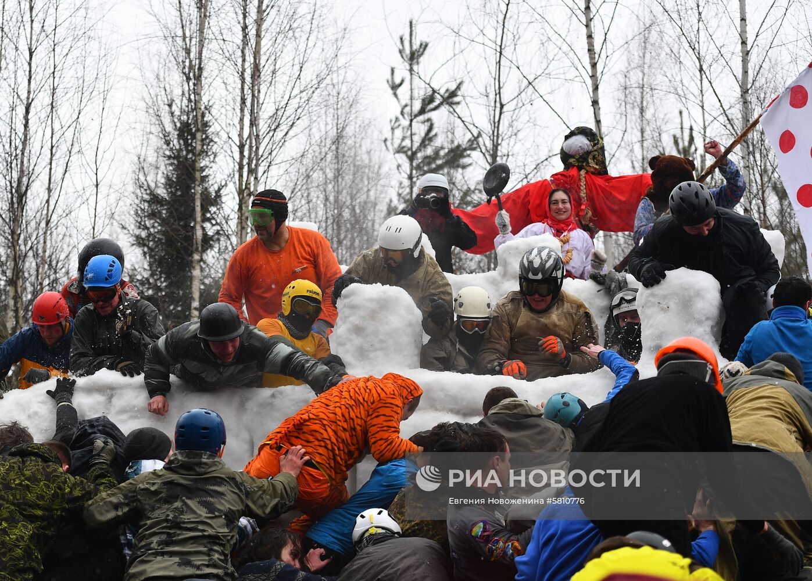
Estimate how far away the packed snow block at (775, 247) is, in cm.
764.1
